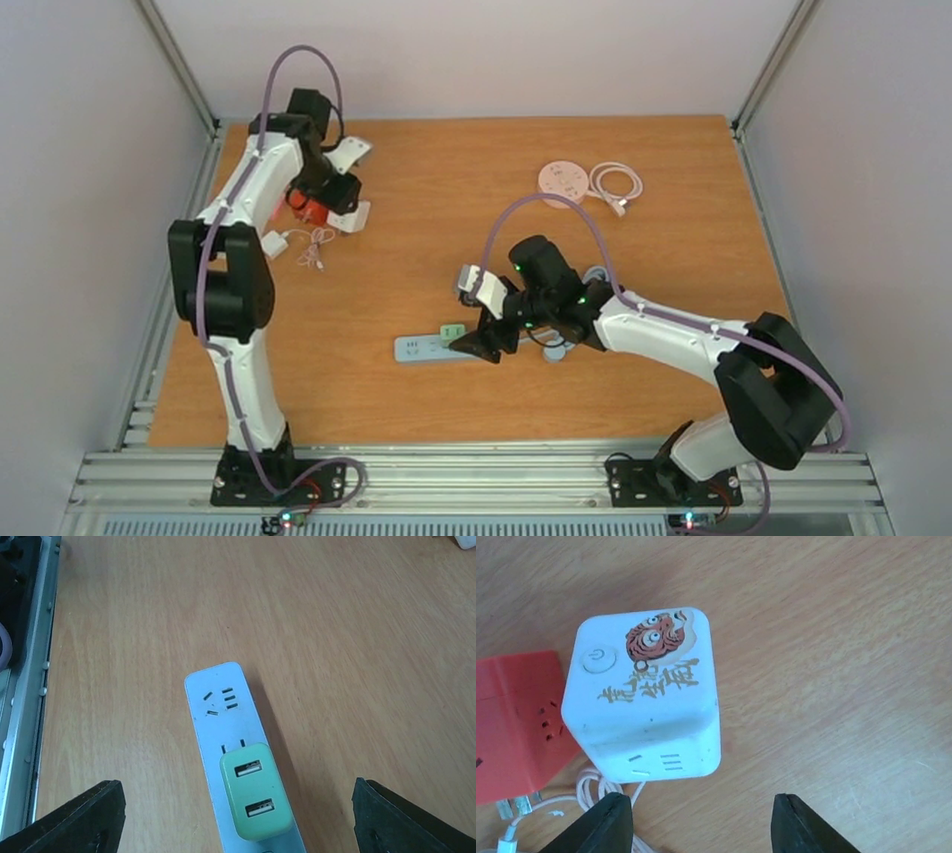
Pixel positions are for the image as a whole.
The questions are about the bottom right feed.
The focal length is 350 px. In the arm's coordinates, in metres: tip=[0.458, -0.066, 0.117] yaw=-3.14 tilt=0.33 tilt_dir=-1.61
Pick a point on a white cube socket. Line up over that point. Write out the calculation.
White cube socket: at (645, 699)
Going straight down, the gripper lands at: (701, 759)
Error right in the picture ≈ -0.020 m
Error up in the picture ≈ 0.026 m
Picture right, in the arm's axes = (cos(yaw), sin(yaw)) = (cos(-3.14), sin(-3.14)) = (-1.000, -0.002)
Picture up, in the arm's axes = (-sin(yaw), cos(yaw)) = (0.002, -1.000)
Move = error right × picture right + error up × picture up = -0.020 × (-1.000, -0.002) + 0.026 × (0.002, -1.000) = (0.020, -0.026) m
New position = tip + move = (0.458, -0.066) + (0.020, -0.026) = (0.478, -0.092) m
Distance to move = √(0.020² + (-0.026)²) = 0.033 m
Lined up to begin with (within 0.02 m)? 0.033 ≥ 0.02, so no
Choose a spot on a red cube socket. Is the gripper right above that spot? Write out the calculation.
Red cube socket: at (479, 731)
Going straight down, the gripper lands at: (701, 759)
Error right in the picture ≈ -0.088 m
Error up in the picture ≈ 0.010 m
Picture right, in the arm's axes = (cos(yaw), sin(yaw)) = (cos(-3.14), sin(-3.14)) = (-1.000, -0.002)
Picture up, in the arm's axes = (-sin(yaw), cos(yaw)) = (0.002, -1.000)
Move = error right × picture right + error up × picture up = -0.088 × (-1.000, -0.002) + 0.010 × (0.002, -1.000) = (0.088, -0.010) m
New position = tip + move = (0.458, -0.066) + (0.088, -0.010) = (0.546, -0.076) m
Distance to move = √(0.088² + (-0.010)²) = 0.089 m
Lined up (within 0.02 m)? 0.089 ≥ 0.02, so no
